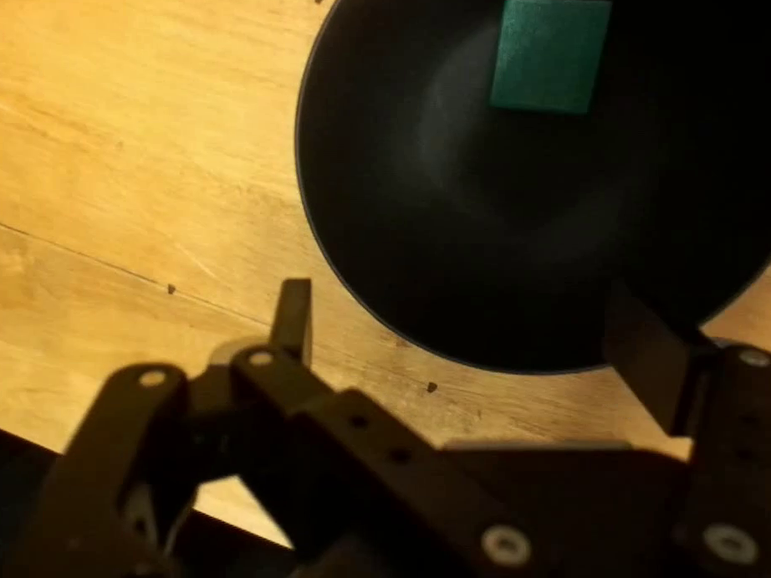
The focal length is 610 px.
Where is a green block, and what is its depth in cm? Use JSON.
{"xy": [550, 55], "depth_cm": 25.1}
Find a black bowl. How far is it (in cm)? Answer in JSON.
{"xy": [527, 208], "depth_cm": 27.1}
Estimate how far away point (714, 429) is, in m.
0.091
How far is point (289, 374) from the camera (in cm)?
11.3
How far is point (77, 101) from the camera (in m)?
0.318
